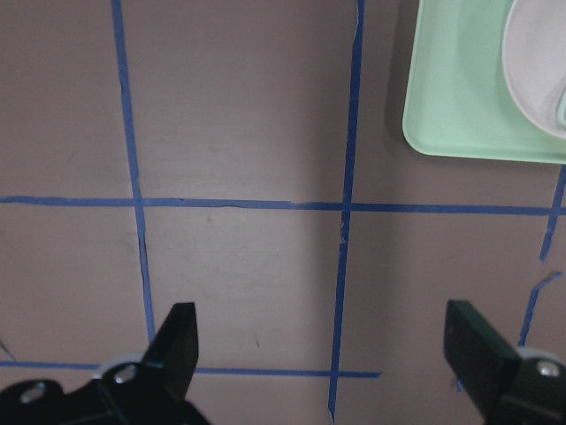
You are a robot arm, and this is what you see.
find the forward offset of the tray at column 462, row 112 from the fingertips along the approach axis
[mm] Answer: Estimated 308 millimetres.
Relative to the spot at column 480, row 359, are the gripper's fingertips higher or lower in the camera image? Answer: The gripper's fingertips are higher in the camera image.
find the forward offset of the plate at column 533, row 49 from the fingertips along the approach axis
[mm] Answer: Estimated 301 millimetres.
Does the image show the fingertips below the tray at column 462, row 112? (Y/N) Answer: Y.
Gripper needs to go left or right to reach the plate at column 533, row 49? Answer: Right, that's it.
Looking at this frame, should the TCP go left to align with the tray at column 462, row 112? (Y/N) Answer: N.
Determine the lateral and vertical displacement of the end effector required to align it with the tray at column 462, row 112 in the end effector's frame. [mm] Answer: You'd move 166 millimetres right and 83 millimetres up.
